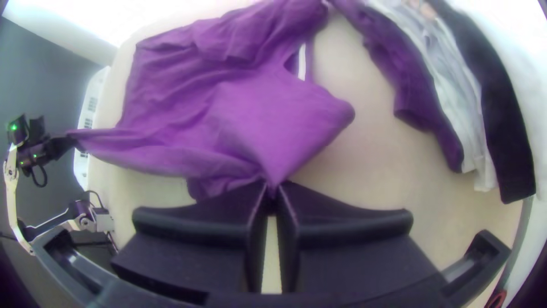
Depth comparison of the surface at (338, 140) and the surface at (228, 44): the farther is the surface at (228, 44).
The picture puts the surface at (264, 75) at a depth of 254 mm.
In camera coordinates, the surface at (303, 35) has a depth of 249 mm.
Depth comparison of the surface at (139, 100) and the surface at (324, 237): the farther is the surface at (139, 100).
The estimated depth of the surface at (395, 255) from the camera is 32 mm.
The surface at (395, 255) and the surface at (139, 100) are 482 mm apart.
